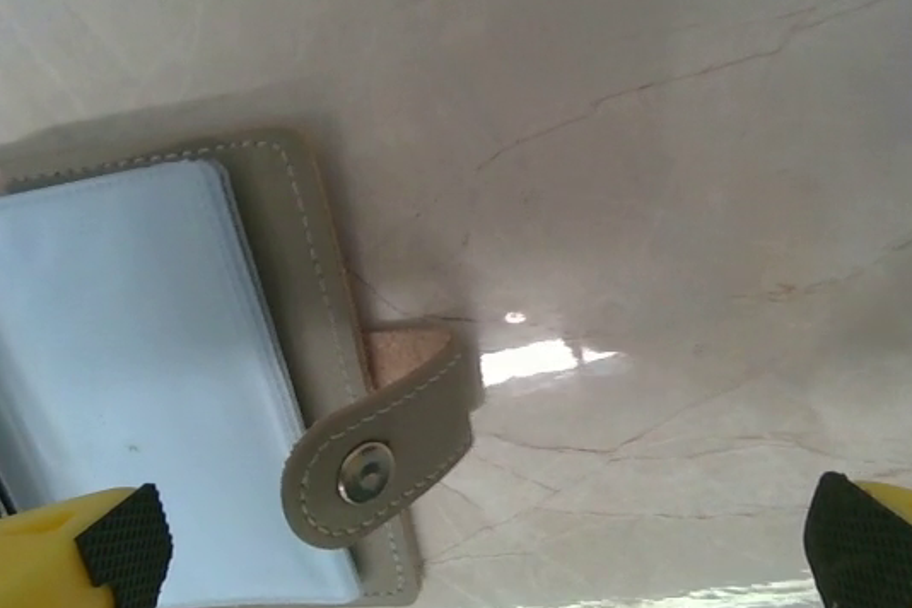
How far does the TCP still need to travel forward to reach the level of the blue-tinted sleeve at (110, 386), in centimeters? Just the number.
4.4
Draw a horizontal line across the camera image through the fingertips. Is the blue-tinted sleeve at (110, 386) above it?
yes
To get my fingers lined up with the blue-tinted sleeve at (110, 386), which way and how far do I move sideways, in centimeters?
7.7 to the left
